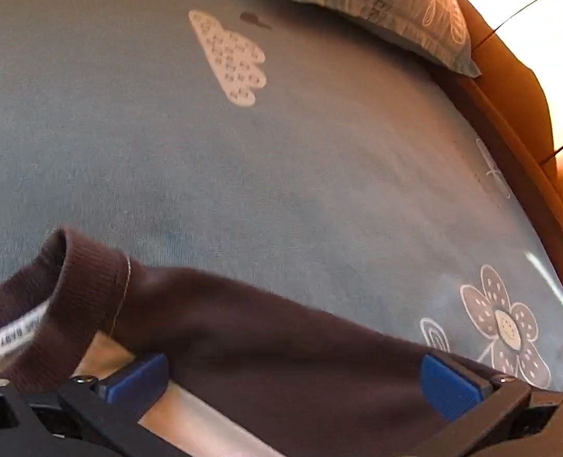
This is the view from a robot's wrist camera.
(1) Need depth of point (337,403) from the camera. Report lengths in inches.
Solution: 6.6 in
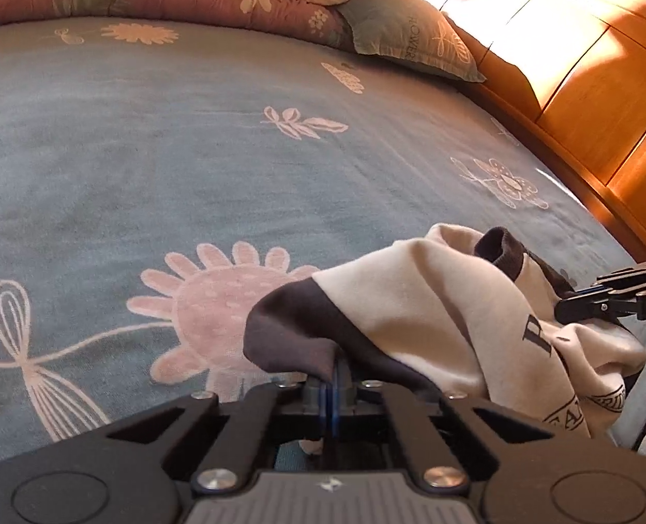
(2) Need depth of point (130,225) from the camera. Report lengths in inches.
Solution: 10.0 in
